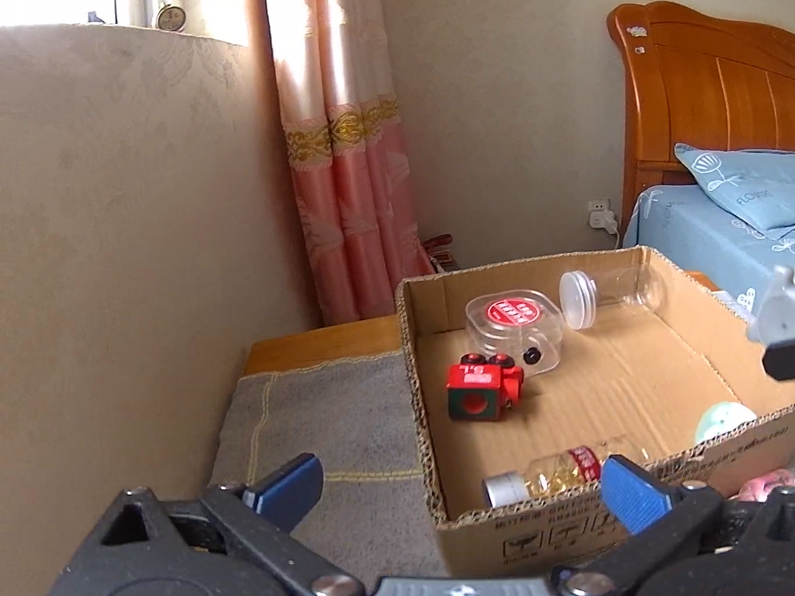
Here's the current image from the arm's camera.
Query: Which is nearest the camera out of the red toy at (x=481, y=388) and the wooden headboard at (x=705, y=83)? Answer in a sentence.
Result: Weighing the red toy at (x=481, y=388) against the wooden headboard at (x=705, y=83) for camera distance, the nearer is the red toy.
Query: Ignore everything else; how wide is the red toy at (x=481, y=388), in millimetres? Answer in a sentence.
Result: To grasp the red toy at (x=481, y=388), the gripper must open about 51 mm.
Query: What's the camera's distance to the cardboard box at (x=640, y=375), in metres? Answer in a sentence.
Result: Seen from the camera, the cardboard box at (x=640, y=375) lies at a depth of 0.34 m.
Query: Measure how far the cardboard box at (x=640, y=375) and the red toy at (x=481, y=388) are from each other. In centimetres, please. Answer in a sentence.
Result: A straight line from the cardboard box at (x=640, y=375) to the red toy at (x=481, y=388) would be 14 cm long.
